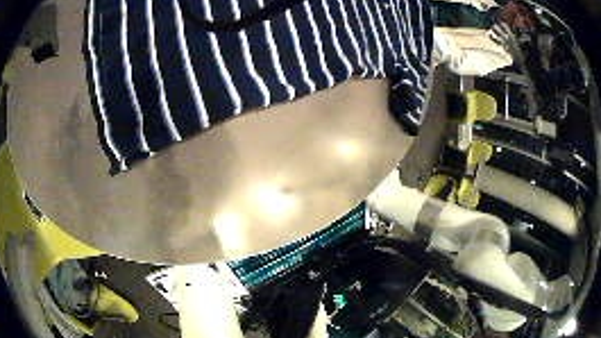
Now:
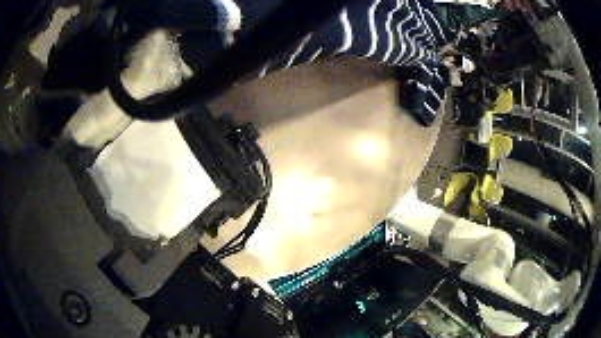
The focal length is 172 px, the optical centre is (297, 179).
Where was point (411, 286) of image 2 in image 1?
[395, 282]
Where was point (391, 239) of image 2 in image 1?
[371, 227]
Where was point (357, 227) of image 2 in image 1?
[333, 207]
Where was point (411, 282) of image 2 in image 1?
[395, 277]
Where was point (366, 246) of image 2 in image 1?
[344, 233]
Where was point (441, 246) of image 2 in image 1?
[428, 229]
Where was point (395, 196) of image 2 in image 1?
[379, 173]
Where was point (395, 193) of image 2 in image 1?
[379, 170]
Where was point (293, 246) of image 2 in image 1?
[258, 218]
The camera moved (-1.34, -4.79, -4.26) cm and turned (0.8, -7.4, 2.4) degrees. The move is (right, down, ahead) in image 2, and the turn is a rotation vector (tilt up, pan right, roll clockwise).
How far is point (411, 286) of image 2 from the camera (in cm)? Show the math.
Same point in image 1: (395, 282)
Lens distortion: too large to triangulate
Depth ≈ 32.1 cm
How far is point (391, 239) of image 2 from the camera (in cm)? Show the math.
Same point in image 1: (371, 227)
Lens distortion: too large to triangulate
Depth ≈ 44.6 cm
